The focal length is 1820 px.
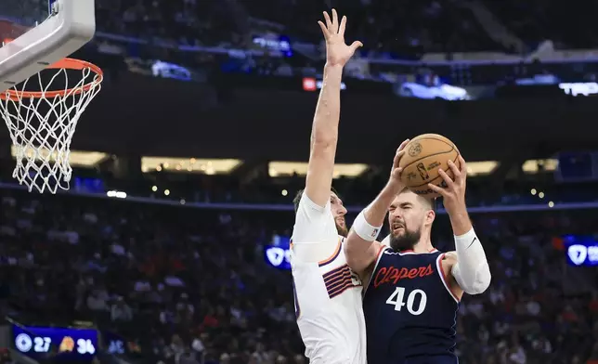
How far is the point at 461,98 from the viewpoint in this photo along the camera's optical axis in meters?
37.4

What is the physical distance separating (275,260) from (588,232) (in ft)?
22.4

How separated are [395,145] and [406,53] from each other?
10.2 ft

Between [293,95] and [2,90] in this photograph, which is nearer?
[2,90]

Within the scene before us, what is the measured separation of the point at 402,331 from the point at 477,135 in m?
31.9

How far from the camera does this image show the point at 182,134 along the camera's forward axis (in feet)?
124

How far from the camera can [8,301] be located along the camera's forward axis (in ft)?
93.2

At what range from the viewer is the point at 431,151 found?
7867mm

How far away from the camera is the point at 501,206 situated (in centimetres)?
4022

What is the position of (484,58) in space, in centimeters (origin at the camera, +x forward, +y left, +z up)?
(3822, -389, 260)

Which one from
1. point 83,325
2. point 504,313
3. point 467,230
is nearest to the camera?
point 467,230

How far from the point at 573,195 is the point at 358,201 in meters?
4.79

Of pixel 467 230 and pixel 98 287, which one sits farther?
pixel 98 287

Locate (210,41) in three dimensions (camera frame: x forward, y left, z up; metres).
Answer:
(35.16, 1.71, 2.71)

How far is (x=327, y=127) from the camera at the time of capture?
26.9ft

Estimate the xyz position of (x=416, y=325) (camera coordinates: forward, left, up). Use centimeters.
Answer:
(843, -54, -66)

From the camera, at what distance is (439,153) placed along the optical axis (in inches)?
309

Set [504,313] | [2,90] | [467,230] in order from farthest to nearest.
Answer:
[504,313] → [2,90] → [467,230]

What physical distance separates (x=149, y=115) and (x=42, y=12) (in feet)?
86.2

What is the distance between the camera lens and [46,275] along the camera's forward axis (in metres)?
30.6

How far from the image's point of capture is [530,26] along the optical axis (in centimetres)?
4128

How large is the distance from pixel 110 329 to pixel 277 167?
526 inches

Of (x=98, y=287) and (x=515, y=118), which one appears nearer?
(x=98, y=287)
